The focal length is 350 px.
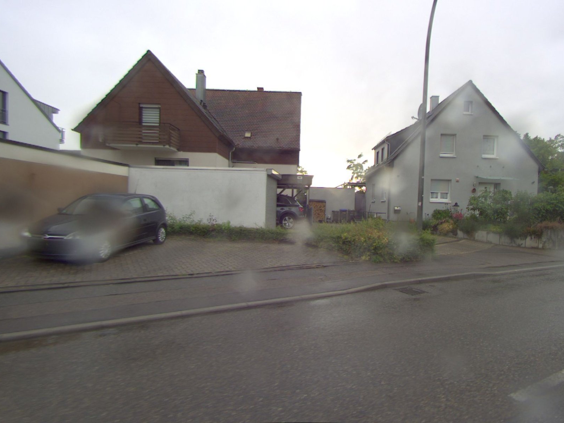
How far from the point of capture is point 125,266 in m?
7.33

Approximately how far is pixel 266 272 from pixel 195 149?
512 inches

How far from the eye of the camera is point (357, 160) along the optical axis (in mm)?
33715

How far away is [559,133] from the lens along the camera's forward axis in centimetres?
3982

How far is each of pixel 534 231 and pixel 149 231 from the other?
15403 mm

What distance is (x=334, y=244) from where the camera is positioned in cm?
1011

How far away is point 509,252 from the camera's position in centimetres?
1238

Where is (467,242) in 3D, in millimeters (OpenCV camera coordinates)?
(7861, 1264, 14231)

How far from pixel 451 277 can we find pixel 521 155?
651 inches

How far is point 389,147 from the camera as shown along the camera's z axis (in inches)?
902

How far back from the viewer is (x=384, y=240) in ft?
29.9

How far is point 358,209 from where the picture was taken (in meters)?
29.8

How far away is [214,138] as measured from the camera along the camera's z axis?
740 inches

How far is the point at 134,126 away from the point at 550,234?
19865 mm

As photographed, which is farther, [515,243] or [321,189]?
[321,189]

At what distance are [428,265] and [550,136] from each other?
144ft

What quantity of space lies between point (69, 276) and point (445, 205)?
63.9ft

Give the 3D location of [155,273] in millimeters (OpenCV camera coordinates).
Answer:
(-2408, 1151, 6827)

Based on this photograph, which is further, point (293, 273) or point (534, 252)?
point (534, 252)

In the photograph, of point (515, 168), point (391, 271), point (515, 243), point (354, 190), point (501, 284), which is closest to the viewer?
point (501, 284)

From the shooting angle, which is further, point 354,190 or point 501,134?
point 354,190

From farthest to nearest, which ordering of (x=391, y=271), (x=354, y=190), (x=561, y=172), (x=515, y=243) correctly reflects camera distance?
1. (x=561, y=172)
2. (x=354, y=190)
3. (x=515, y=243)
4. (x=391, y=271)

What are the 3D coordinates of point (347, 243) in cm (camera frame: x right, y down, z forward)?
(188, 88, 977)
